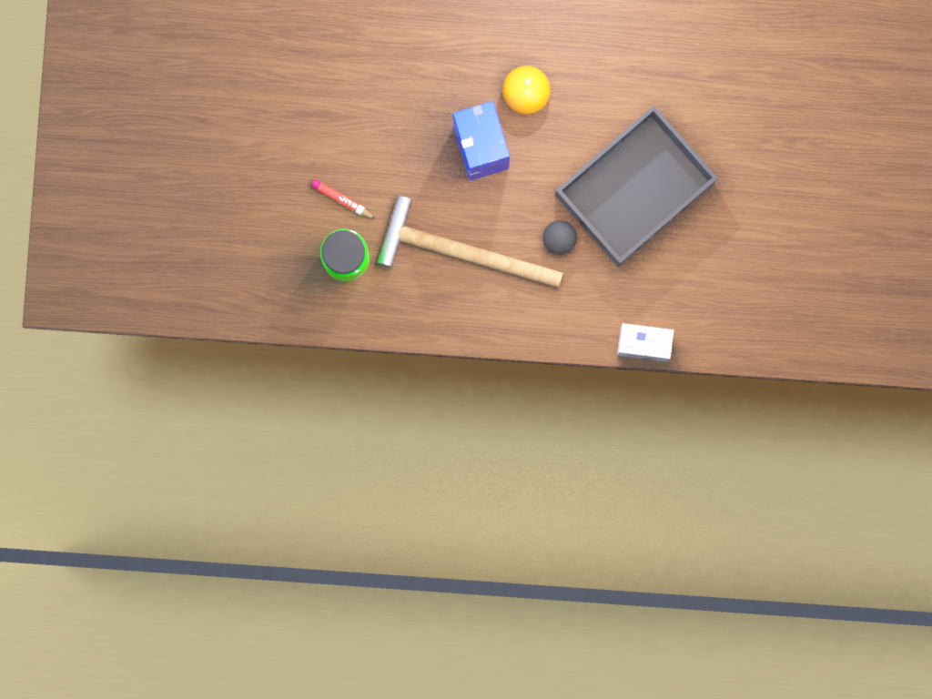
How far back from the lens is the jar at (x=344, y=255)? No need to be exact.
17 ft.
How far is the bin at (x=635, y=186) from me, looking through this camera? No need to be exact.
18 ft.
what depth is point (x=724, y=460) at
No need to be exact.
20 ft.
